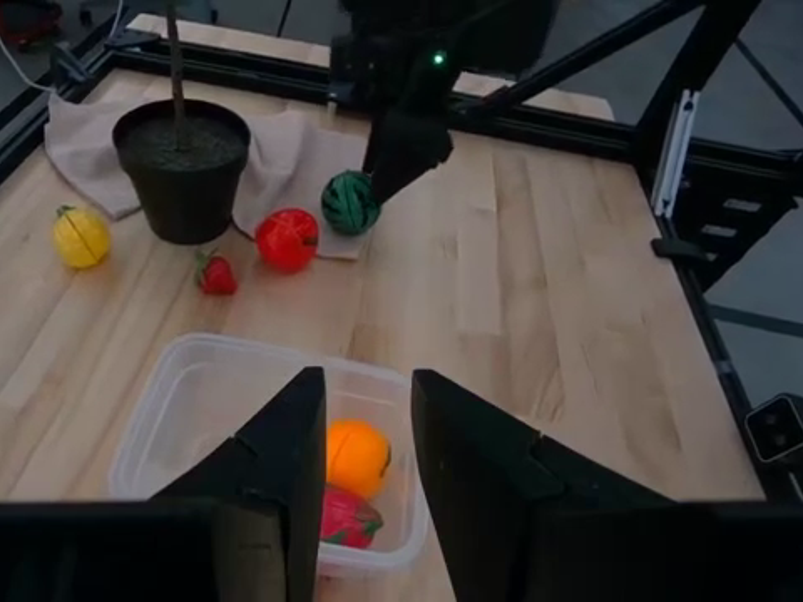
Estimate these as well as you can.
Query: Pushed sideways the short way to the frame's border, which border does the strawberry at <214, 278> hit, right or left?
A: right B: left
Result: B
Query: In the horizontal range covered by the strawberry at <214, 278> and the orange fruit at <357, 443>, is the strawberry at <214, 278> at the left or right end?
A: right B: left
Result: B
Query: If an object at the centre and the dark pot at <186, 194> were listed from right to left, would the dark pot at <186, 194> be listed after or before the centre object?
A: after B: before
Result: A
